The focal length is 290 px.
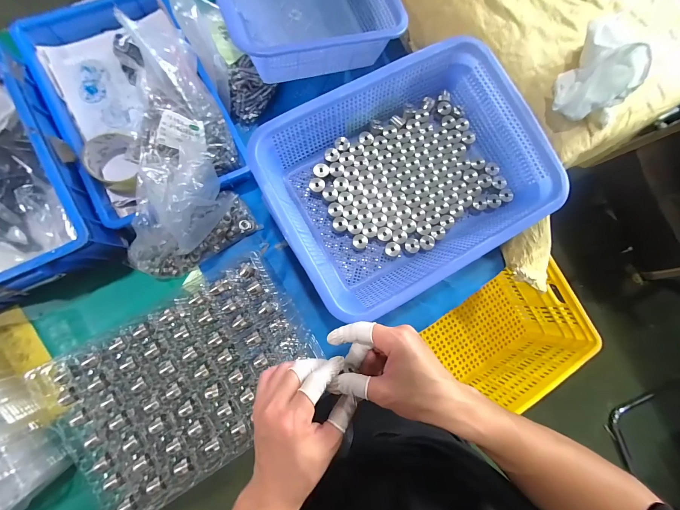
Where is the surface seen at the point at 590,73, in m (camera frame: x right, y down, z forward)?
(0.352, -0.255, 0.404)

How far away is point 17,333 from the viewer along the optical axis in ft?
1.527

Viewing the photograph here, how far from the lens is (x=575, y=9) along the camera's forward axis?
473 millimetres

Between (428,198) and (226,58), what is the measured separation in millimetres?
421

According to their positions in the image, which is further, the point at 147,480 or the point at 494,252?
the point at 494,252

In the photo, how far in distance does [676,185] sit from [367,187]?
3.919ft

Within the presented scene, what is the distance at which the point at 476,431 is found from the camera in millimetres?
248

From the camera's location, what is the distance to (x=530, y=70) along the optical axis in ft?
1.475

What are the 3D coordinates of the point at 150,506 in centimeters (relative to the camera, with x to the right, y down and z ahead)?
(-26.7, 35.5, 40.8)

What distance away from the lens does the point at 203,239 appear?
0.489 metres

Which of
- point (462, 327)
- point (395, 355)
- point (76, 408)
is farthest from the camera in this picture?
point (462, 327)

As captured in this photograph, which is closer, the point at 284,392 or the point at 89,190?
the point at 284,392

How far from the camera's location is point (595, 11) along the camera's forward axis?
1.547ft

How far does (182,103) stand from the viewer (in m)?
0.390

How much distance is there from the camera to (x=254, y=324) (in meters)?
0.455

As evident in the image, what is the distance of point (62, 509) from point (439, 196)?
75.8 centimetres

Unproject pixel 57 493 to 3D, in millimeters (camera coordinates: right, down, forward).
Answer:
(-436, 368, 446)

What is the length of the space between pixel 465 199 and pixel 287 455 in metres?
0.393

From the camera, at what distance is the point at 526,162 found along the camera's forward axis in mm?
411

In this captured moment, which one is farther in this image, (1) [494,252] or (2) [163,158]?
(1) [494,252]

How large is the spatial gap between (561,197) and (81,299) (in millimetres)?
747

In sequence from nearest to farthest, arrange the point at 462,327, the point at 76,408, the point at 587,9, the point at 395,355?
the point at 395,355, the point at 76,408, the point at 587,9, the point at 462,327

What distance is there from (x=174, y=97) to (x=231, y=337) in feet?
1.145
